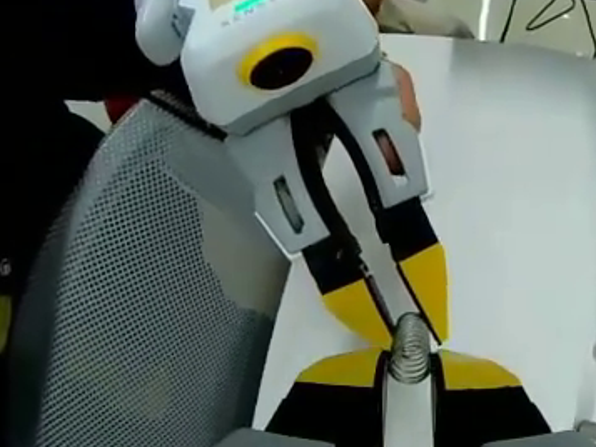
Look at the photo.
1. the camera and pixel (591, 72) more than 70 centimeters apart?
No.
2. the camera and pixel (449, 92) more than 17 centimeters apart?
Yes.
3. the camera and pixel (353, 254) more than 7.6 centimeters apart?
Yes.
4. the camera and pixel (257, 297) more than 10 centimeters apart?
Yes.
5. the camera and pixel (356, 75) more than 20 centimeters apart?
No.
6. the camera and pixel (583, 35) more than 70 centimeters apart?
Yes.
